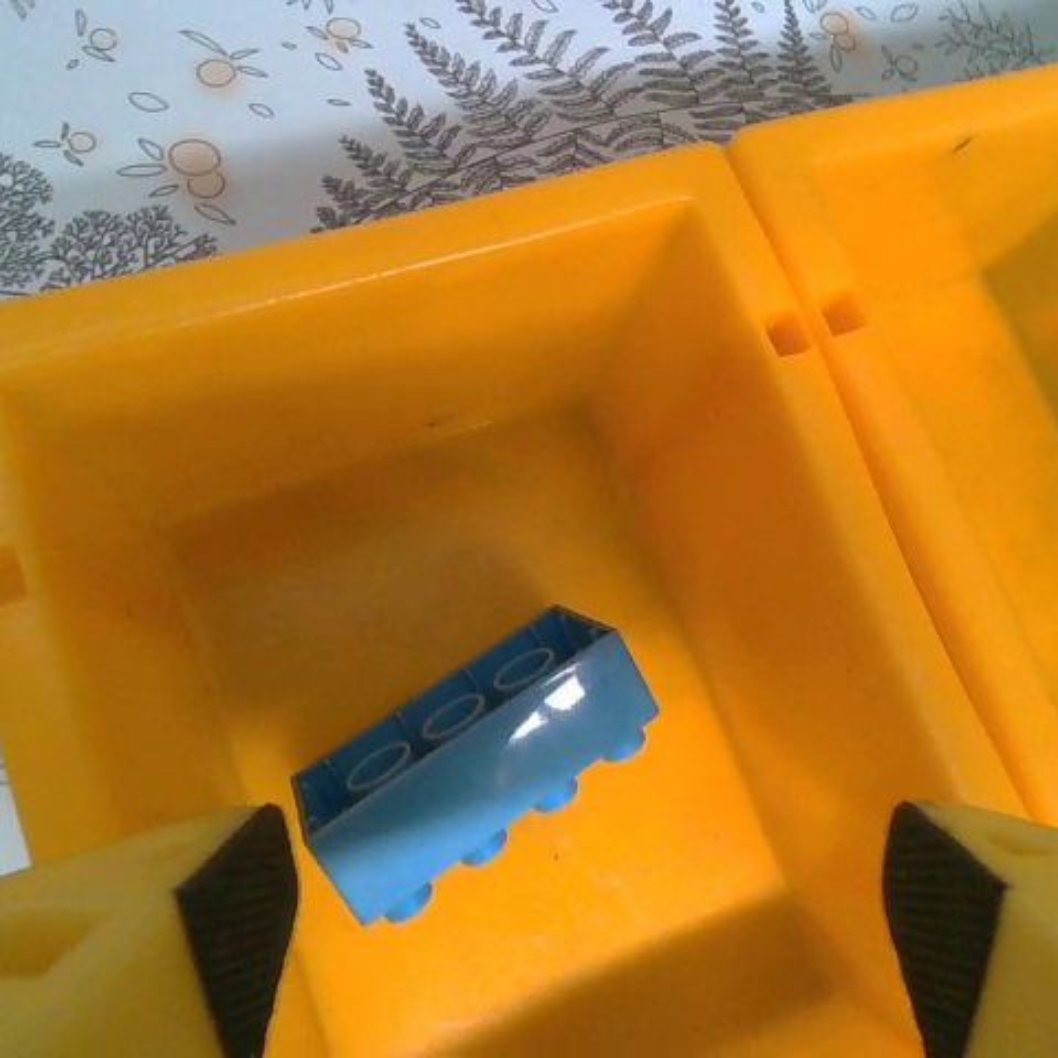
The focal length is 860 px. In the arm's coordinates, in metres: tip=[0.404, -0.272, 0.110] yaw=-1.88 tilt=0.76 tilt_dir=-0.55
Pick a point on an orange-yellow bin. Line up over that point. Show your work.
Orange-yellow bin: pixel (247, 490)
Where the gripper would land: (534, 826)
Offset right in the picture ~ -0.053 m
Offset up in the picture ~ 0.065 m
Picture right, in the arm's axes = (cos(yaw), sin(yaw)) = (cos(-1.88), sin(-1.88)) = (-0.304, -0.953)
Picture up, in the arm's axes = (-sin(yaw), cos(yaw)) = (0.953, -0.304)
Move = offset right * picture right + offset up * picture up = -0.053 * (-0.304, -0.953) + 0.065 * (0.953, -0.304) = (0.078, 0.031) m
Goal = tip + move = (0.404, -0.272) + (0.078, 0.031) = (0.482, -0.241) m
Distance to move = sqrt(0.078**2 + 0.031**2) = 0.084 m
Lined up before the move (within 0.02 m)? 0.084 >= 0.02, so no
